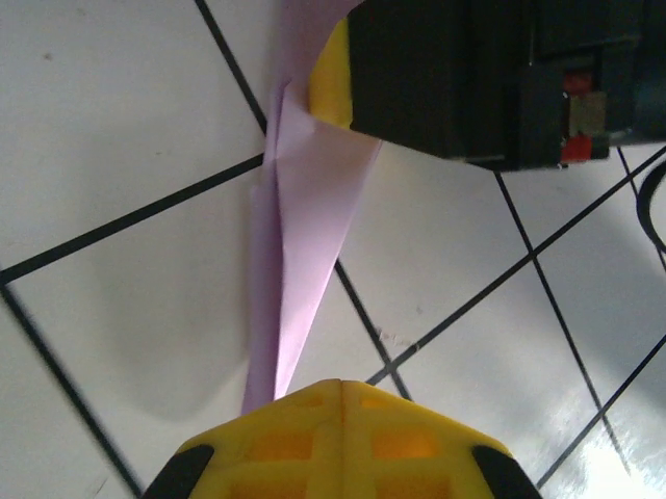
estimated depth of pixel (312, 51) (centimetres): 16.8
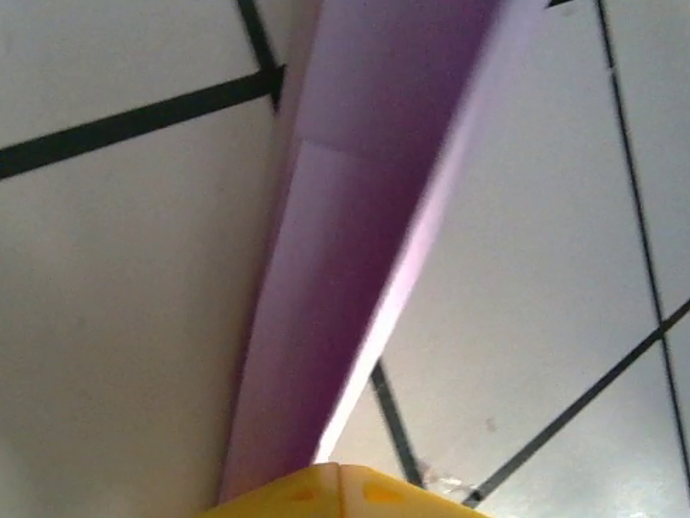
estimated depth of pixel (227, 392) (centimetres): 9.4
